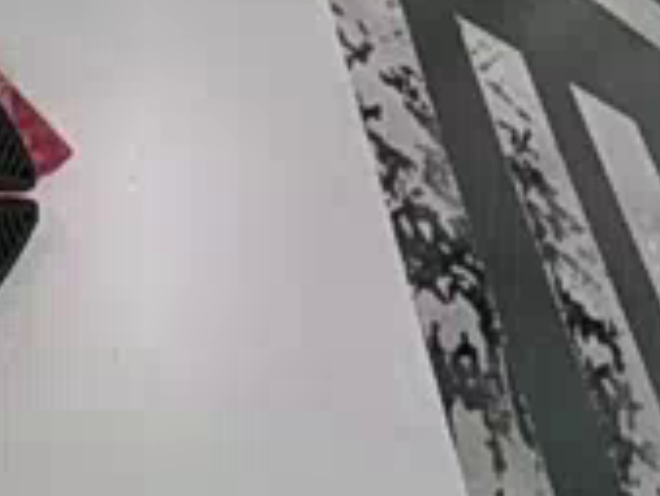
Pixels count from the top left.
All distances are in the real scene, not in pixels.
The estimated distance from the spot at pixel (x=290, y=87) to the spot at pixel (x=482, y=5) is 270 centimeters.
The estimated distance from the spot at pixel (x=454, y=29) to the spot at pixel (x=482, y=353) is 124 centimeters.
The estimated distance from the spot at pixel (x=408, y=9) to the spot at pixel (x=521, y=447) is 136 centimeters.
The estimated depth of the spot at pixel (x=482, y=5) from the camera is 305 centimeters.
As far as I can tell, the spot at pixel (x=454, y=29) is 277 centimeters from the camera.
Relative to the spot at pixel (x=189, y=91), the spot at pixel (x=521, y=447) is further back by 148 centimeters.
